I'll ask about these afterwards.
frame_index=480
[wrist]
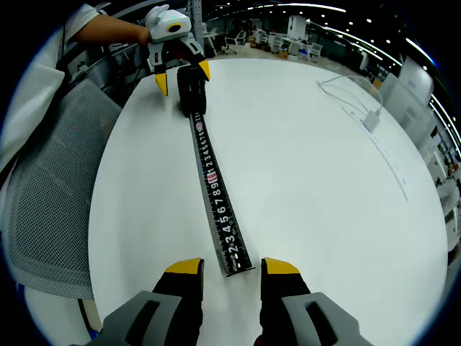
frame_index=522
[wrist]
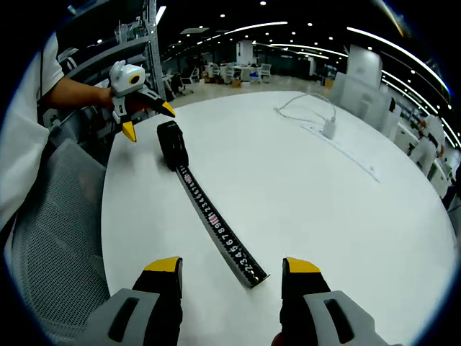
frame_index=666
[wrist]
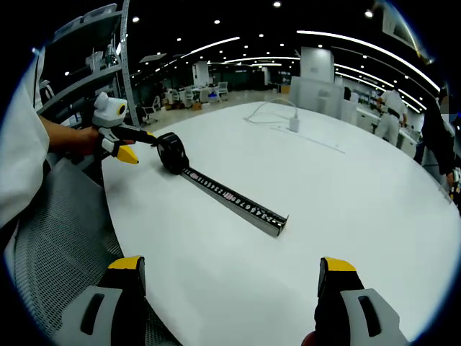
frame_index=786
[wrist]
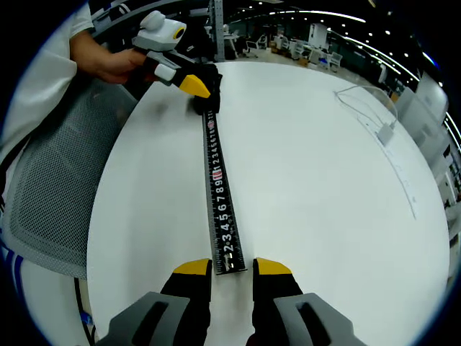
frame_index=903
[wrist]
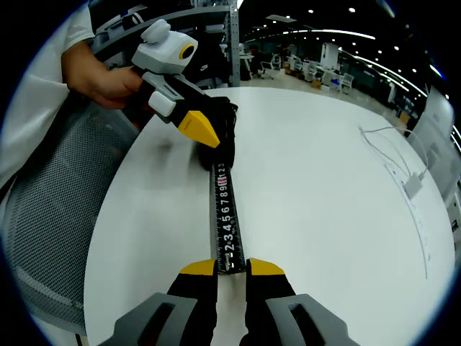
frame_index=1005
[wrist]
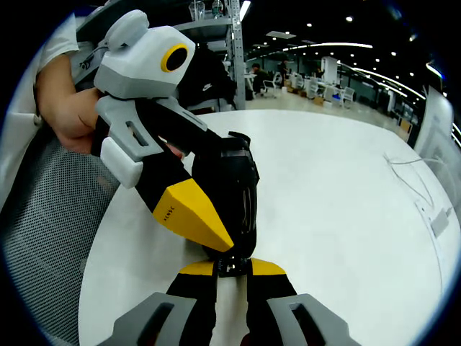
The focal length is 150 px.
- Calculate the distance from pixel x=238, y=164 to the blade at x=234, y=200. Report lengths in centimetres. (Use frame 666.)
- 13 centimetres.
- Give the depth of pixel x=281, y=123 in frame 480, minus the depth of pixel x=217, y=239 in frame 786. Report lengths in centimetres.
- 11 centimetres.
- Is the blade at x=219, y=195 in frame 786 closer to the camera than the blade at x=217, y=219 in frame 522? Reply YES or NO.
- YES.
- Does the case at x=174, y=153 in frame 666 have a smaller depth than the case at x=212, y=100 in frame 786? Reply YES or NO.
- NO.
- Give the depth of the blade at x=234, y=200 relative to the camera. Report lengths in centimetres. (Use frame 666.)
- 24 centimetres.
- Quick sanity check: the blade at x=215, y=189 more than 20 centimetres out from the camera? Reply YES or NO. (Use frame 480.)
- NO.
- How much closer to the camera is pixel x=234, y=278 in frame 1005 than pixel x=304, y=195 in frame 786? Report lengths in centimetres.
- 5 centimetres.
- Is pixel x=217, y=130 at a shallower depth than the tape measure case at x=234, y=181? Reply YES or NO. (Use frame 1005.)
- NO.
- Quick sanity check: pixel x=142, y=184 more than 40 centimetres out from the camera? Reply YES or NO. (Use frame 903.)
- NO.
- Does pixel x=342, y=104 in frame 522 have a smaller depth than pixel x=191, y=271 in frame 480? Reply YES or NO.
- NO.
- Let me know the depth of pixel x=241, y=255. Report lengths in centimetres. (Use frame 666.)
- 18 centimetres.
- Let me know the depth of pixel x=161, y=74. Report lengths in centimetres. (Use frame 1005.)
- 9 centimetres.
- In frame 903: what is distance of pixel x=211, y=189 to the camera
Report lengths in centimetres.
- 18 centimetres.
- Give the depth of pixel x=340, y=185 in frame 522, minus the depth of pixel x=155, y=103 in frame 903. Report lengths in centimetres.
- 11 centimetres.
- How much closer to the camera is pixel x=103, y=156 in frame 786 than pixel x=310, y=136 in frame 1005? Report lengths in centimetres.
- 9 centimetres.
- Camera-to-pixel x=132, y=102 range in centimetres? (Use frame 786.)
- 31 centimetres.
